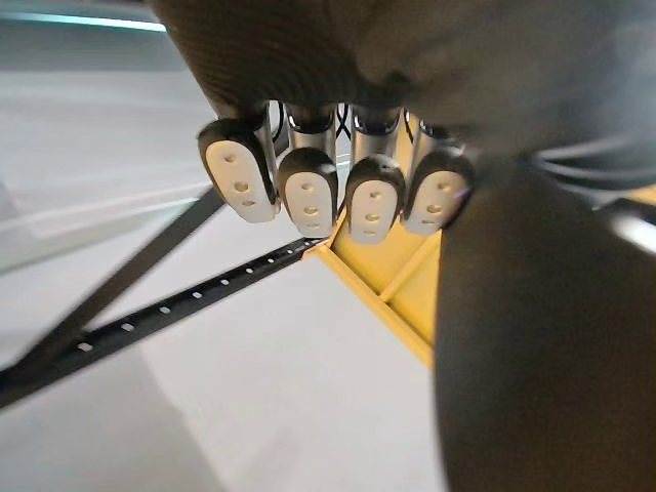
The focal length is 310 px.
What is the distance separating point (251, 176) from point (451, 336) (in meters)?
0.07

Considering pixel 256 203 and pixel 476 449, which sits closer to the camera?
pixel 476 449

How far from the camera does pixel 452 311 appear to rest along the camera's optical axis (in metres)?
0.08

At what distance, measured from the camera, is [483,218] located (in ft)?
0.28

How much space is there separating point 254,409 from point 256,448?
79mm

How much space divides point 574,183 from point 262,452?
77.1cm

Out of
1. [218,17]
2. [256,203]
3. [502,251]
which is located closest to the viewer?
[218,17]

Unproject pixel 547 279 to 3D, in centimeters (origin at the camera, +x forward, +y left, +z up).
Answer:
(6.5, -4.4, -0.5)

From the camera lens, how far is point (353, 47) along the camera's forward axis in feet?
0.19

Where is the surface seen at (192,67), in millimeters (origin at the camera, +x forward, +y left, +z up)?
(66, 32, 41)

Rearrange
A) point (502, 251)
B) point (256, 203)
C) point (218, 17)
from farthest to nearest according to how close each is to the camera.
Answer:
point (256, 203) → point (502, 251) → point (218, 17)

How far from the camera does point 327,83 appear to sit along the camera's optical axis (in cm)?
6.6

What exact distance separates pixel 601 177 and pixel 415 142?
1.82 inches

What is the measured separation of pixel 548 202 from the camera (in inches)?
2.82

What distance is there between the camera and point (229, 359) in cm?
75.7

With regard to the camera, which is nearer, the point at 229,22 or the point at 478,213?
the point at 229,22

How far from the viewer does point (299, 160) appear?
0.09 meters

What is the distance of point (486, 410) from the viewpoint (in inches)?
2.49

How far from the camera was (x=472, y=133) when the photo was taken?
0.07m

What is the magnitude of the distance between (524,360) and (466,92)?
54 mm

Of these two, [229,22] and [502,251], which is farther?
[502,251]

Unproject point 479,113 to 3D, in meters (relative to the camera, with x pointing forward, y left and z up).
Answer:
(0.064, -0.029, 0.030)
